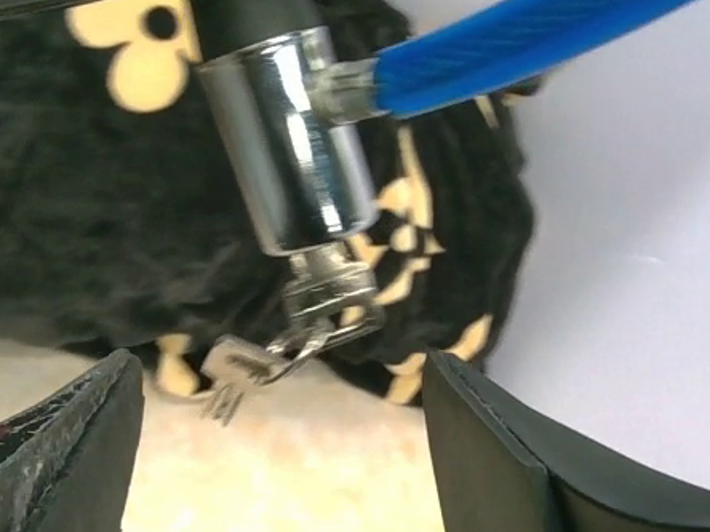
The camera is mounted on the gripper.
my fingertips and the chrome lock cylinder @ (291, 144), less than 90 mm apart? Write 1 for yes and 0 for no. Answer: 1
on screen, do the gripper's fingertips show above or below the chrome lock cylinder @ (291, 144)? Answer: below
